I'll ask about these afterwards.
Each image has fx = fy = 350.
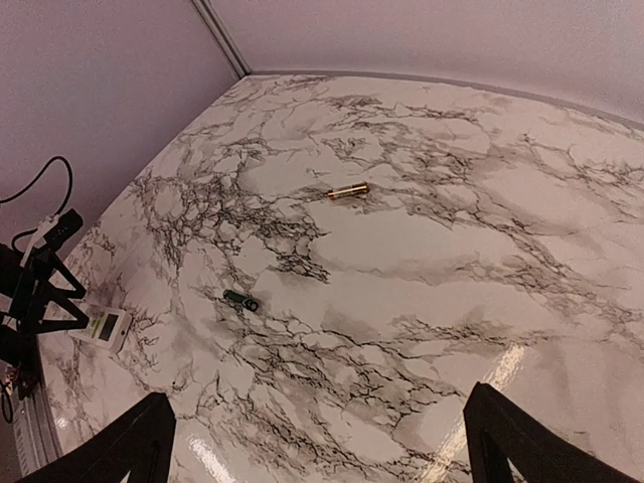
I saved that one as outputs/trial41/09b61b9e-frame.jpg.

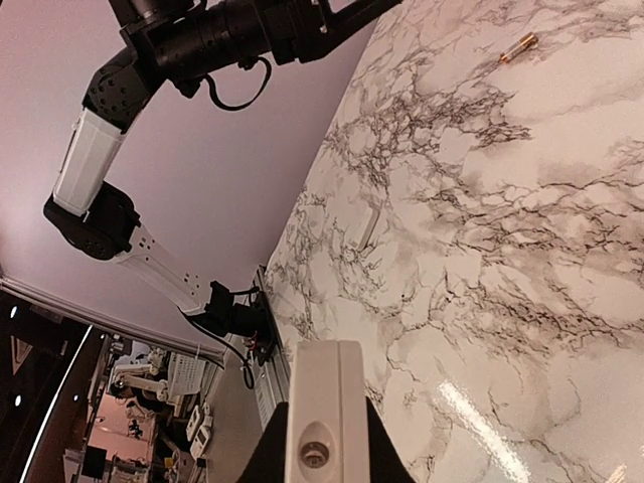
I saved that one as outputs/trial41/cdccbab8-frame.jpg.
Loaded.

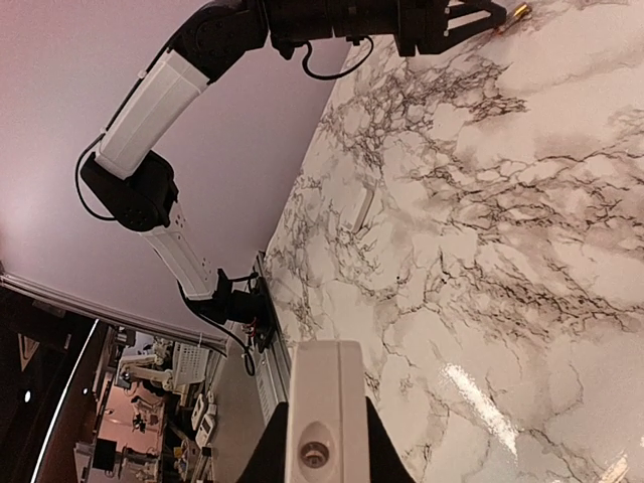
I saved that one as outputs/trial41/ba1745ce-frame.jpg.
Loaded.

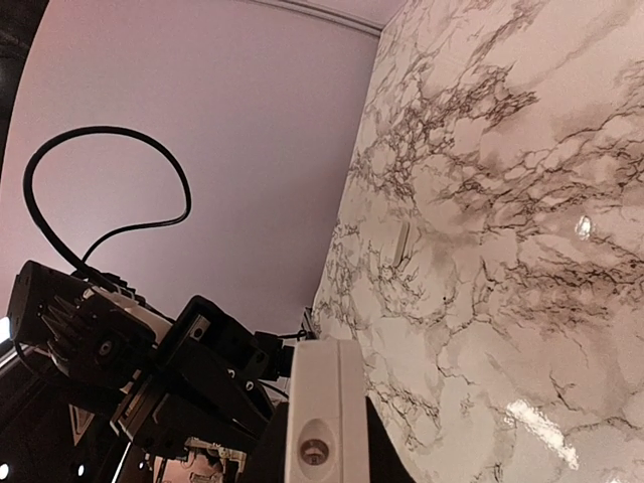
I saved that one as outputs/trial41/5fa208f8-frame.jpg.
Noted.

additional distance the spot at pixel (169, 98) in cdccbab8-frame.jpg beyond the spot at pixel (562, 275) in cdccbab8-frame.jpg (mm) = 508
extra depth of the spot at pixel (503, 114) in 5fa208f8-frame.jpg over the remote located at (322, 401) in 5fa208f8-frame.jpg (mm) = 190
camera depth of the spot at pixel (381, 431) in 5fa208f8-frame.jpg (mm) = 73
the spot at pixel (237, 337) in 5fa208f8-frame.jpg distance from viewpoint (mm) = 215
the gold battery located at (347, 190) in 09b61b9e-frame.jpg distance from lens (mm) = 361
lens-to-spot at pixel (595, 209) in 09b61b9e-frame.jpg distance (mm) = 236
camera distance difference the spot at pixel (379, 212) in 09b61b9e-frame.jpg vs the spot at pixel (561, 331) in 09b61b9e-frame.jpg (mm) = 136
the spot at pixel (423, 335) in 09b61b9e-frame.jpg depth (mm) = 246
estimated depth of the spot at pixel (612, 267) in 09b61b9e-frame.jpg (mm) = 204
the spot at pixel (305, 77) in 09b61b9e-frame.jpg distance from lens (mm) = 603
